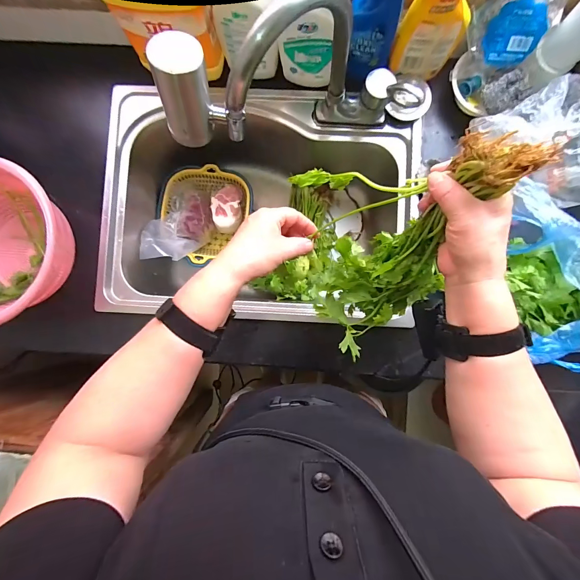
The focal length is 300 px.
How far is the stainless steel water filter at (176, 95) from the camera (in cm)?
35.7
